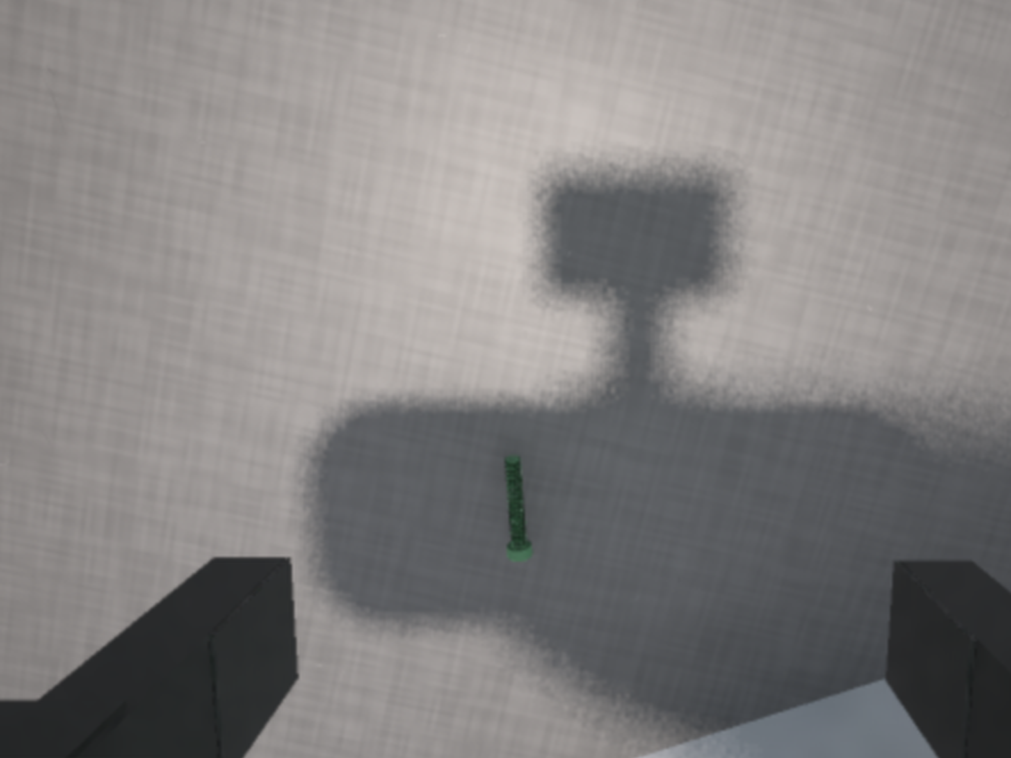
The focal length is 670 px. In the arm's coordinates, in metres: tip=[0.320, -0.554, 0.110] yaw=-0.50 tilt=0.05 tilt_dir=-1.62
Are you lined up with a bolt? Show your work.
Bolt: pixel (516, 512)
Spot straight below the gripper: (586, 450)
Gap right in the image ≈ -0.020 m
Gap up in the image ≈ -0.017 m
Image right, in the arm's axes = (cos(yaw), sin(yaw)) = (cos(-0.50), sin(-0.50)) = (0.878, -0.479)
Image up, in the arm's axes = (-sin(yaw), cos(yaw)) = (0.479, 0.878)
Move = gap right · image right + gap up · image up = -0.020 · (0.878, -0.479) + (-0.017) · (0.479, 0.878) = (-0.026, -0.005) m
New position = tip + move = (0.320, -0.554) + (-0.026, -0.005) = (0.294, -0.559) m
Length of the move = √((-0.026)² + (-0.005)²) = 0.026 m
Lined up (within 0.02 m)? 0.026 ≥ 0.02, so no
